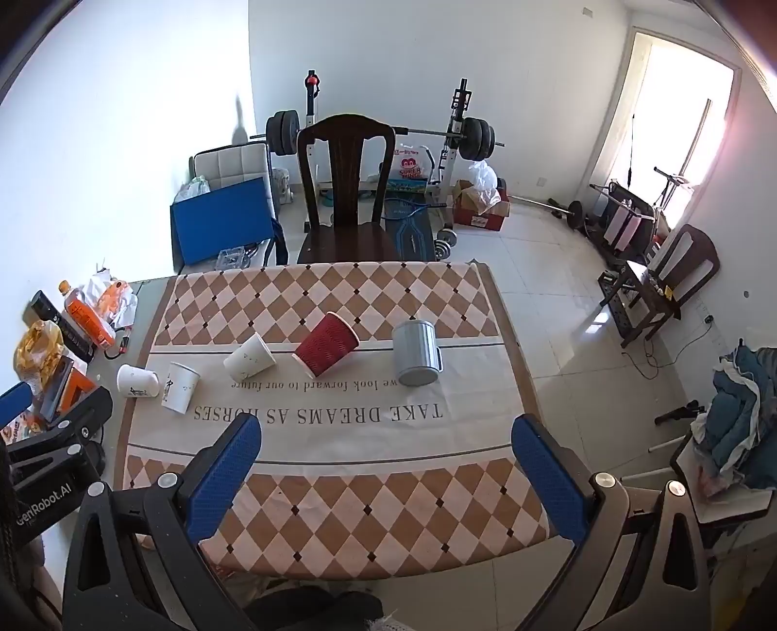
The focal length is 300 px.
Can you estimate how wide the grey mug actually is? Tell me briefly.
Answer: Maybe 9 cm.
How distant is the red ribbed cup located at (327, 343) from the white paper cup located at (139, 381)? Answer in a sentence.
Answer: That's roughly 43 cm.
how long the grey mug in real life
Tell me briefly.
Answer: About 13 cm, I think.
